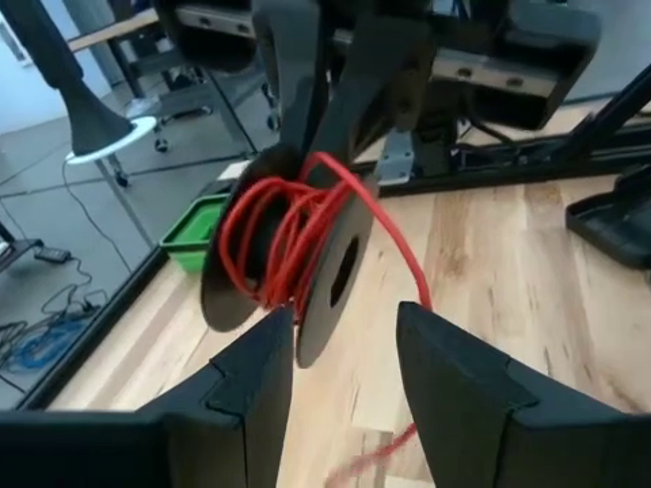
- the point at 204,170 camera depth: 292.8 centimetres
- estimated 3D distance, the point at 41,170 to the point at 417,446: 459.4 centimetres
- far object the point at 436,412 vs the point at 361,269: The point at 361,269
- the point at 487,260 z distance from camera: 43.4 centimetres
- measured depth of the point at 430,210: 53.2 centimetres
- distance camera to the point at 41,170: 393.9 centimetres
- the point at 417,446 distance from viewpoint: 30.4 centimetres
